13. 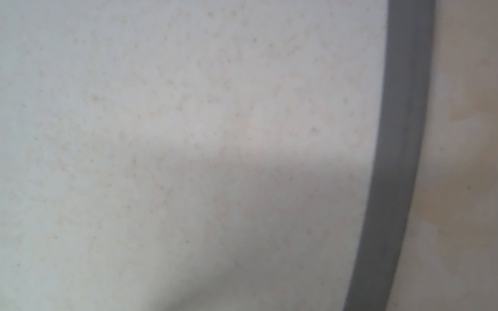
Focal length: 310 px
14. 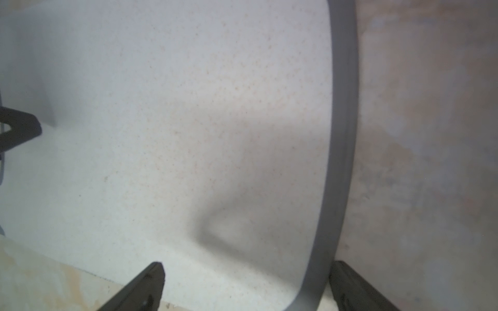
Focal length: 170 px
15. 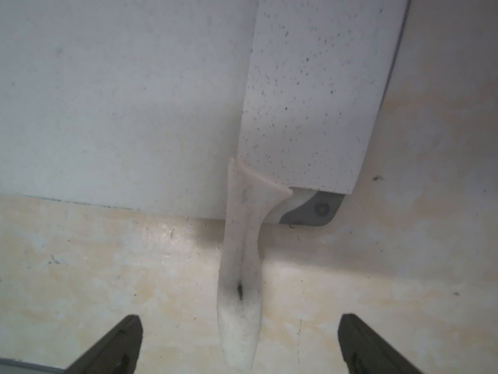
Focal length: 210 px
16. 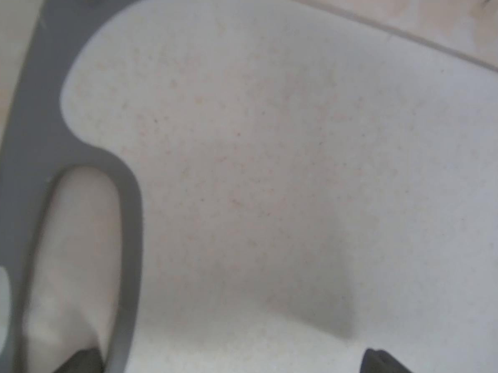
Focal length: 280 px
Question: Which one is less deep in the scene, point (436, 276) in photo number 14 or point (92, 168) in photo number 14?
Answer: point (436, 276) in photo number 14

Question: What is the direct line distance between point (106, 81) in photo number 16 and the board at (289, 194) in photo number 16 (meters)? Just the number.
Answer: 0.062

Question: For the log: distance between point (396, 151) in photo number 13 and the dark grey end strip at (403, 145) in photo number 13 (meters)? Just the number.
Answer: 0.002

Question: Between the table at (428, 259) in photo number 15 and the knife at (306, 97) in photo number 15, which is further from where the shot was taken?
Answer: table

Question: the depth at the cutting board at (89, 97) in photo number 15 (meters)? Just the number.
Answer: 0.106

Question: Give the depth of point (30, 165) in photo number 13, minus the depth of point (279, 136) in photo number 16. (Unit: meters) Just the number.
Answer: 0.020

